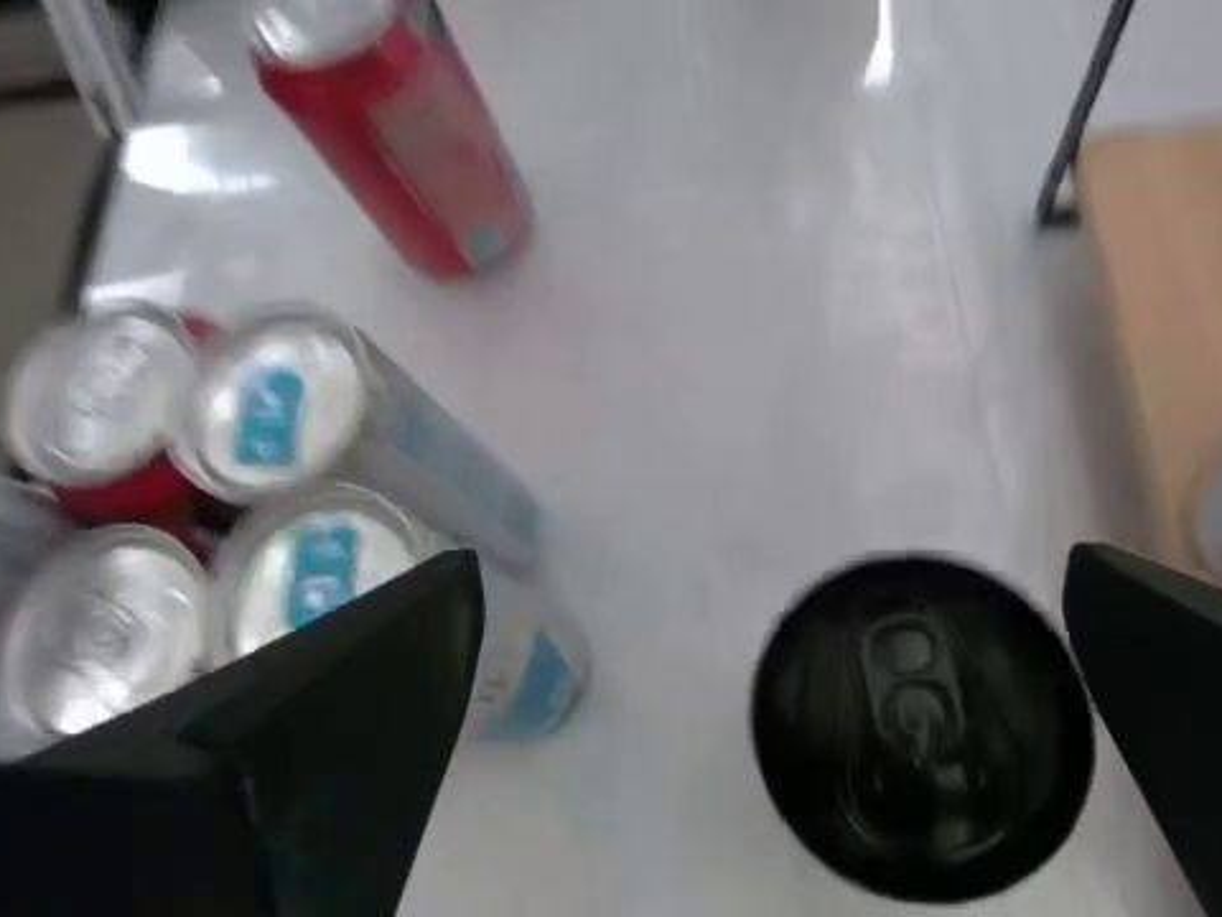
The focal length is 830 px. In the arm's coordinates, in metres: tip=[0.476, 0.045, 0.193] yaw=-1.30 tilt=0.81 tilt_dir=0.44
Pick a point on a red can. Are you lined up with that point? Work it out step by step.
Red can: pixel (360, 64)
Going straight down, the gripper lands at: (789, 648)
Error right in the picture ~ -0.125 m
Error up in the picture ~ 0.186 m
Picture right, in the arm's axes = (cos(yaw), sin(yaw)) = (cos(-1.30), sin(-1.30)) = (0.267, -0.964)
Picture up, in the arm's axes = (-sin(yaw), cos(yaw)) = (0.964, 0.267)
Move = error right * picture right + error up * picture up = -0.125 * (0.267, -0.964) + 0.186 * (0.964, 0.267) = (0.146, 0.170) m
Goal = tip + move = (0.476, 0.045) + (0.146, 0.170) = (0.622, 0.215) m
Length of the move = sqrt(0.146**2 + 0.170**2) = 0.224 m
Lined up (within 0.02 m)? 0.224 >= 0.02, so no
